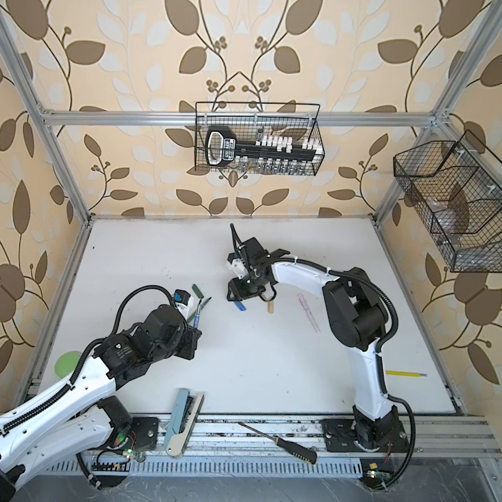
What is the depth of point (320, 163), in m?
0.86
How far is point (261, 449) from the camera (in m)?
0.74
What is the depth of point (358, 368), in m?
0.61
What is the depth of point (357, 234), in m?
1.19
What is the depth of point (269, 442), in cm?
74.0
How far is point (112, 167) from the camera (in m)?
1.09
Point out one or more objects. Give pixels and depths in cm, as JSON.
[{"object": "black handled screwdriver", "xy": [308, 456], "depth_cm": 70.2}, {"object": "black socket tool set", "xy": [222, 147], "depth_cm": 84.8}]
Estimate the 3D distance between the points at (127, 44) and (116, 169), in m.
0.40
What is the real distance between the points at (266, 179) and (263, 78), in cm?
35.3
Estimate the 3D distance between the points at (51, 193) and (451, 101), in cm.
125.4
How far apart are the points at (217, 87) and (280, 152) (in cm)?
26.3
